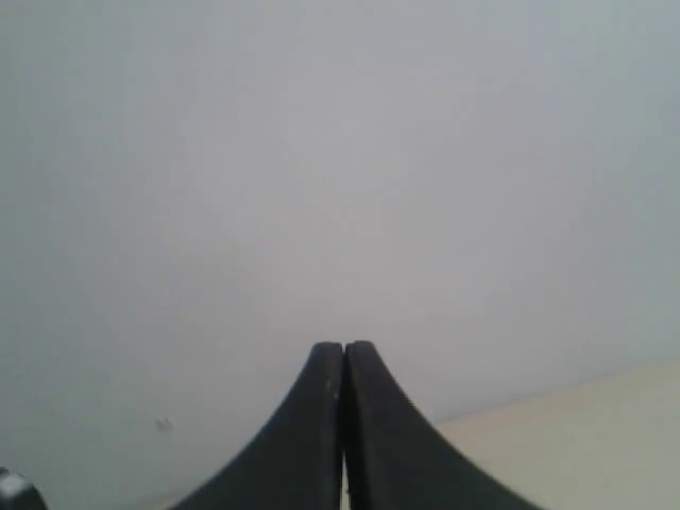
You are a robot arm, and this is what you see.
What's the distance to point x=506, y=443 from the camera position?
approximately 65.3 centimeters
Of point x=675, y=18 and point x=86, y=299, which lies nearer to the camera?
point x=675, y=18
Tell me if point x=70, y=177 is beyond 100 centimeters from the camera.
no
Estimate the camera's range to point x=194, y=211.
approximately 65.6 centimeters
